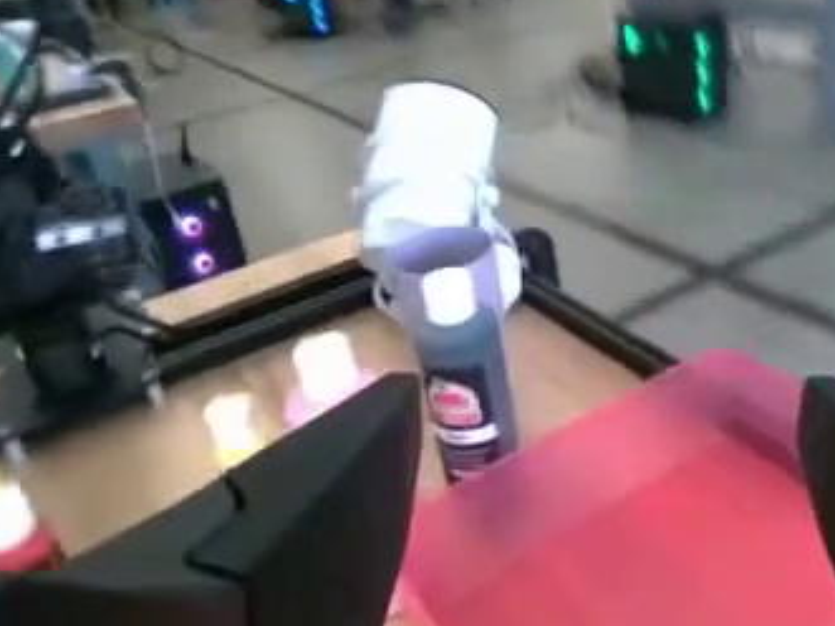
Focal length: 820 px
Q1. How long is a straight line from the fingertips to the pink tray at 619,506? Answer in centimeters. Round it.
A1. 42

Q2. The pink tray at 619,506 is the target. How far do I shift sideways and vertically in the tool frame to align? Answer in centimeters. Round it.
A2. 4 to the right; 26 down

